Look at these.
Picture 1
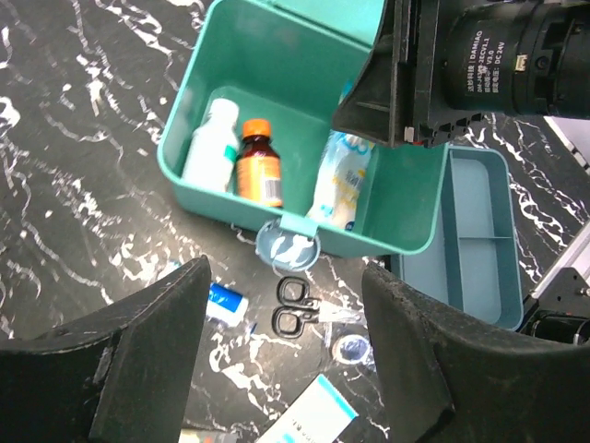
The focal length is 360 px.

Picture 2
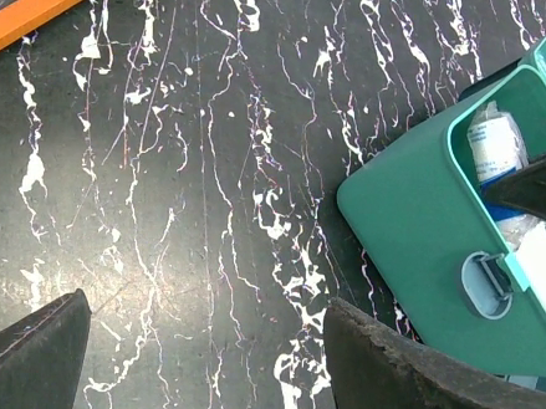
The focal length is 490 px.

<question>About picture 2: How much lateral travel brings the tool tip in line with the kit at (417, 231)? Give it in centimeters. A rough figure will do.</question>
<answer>16 cm right or so.</answer>
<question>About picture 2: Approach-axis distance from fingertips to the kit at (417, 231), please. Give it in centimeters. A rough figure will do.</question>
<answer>17 cm.</answer>
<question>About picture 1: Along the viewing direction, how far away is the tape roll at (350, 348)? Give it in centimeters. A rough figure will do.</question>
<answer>Depth: 36 cm.</answer>
